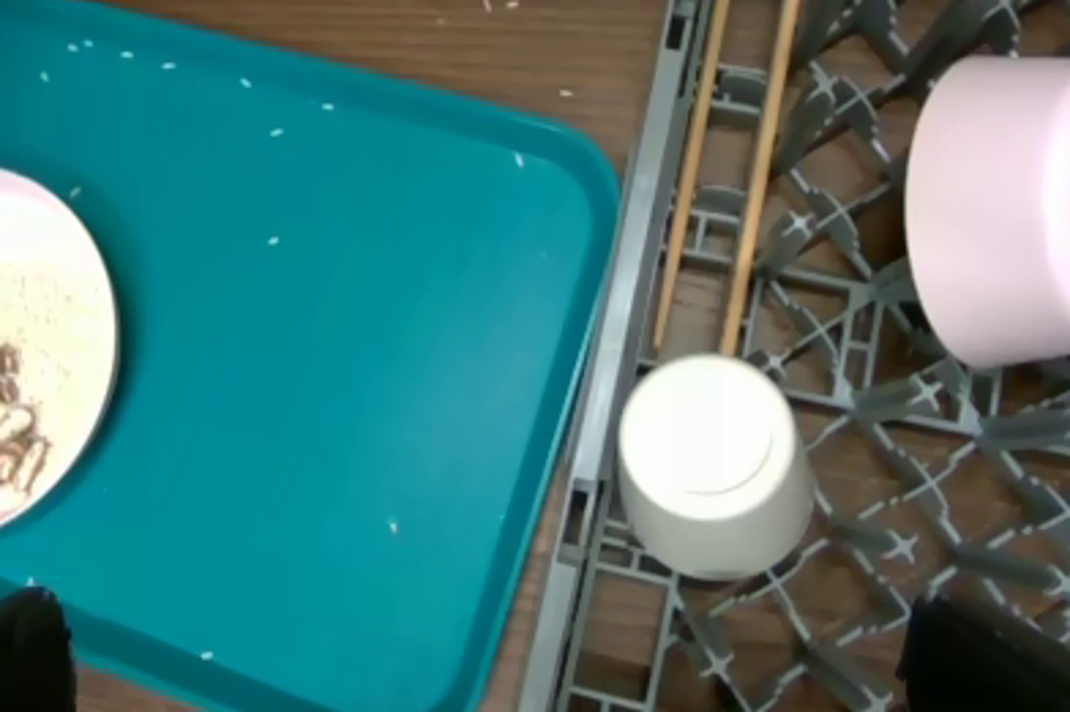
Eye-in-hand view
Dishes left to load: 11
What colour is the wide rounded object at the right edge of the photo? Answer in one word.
Pink

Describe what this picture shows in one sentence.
A teal tray scattered with small white grains and holding a partly visible pale dish sits on a wooden surface, beside a grey plastic rack holding an upside-down white cup, a pink container and two wooden sticks.

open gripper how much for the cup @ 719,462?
around 2.4 in

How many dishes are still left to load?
11 dishes

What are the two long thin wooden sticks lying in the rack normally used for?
They look like chopsticks, which are used for picking up and eating food.

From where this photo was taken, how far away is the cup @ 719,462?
around 11.3 in

